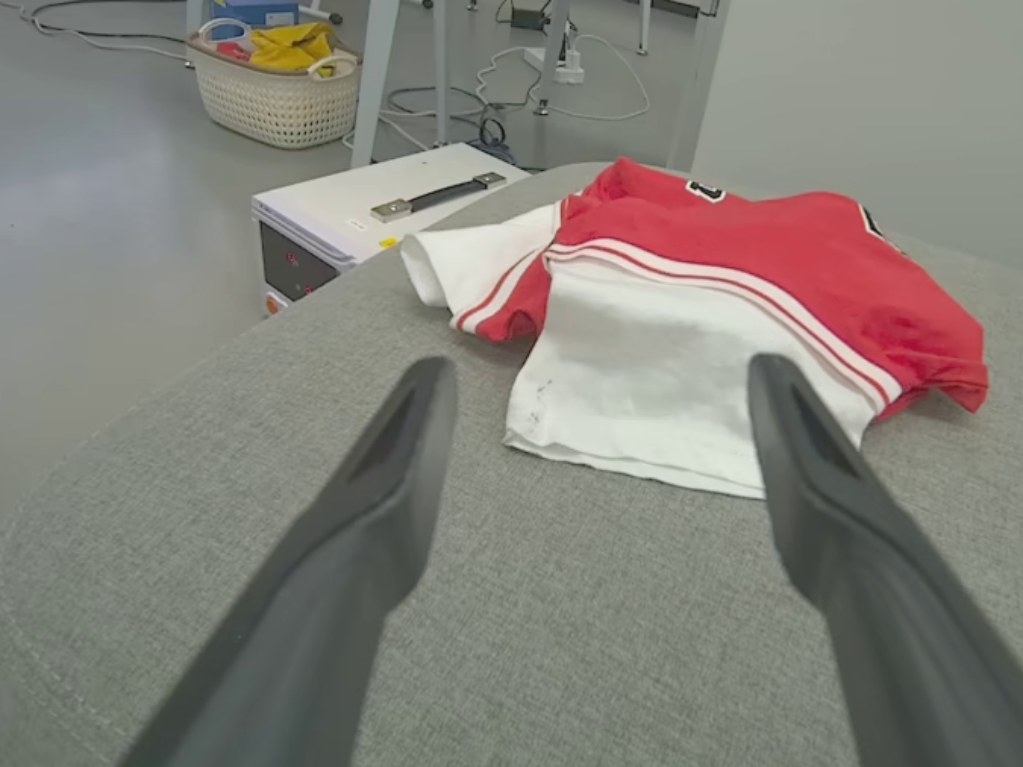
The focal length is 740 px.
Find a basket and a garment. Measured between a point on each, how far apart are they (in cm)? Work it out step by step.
Basket: at (279, 106), depth ~ 129.7 cm
Garment: at (664, 276), depth ~ 30.9 cm
Gap across the image ~ 66.6 cm
Depth gap = 129.7 - 30.9 = 98.8 cm
Total distance = sqrt(gap across the image**2 + depth gap**2) = sqrt(66.6**2 + 98.8**2) = 119.2 cm
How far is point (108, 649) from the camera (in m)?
0.224
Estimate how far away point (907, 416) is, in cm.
31.6
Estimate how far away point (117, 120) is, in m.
1.442
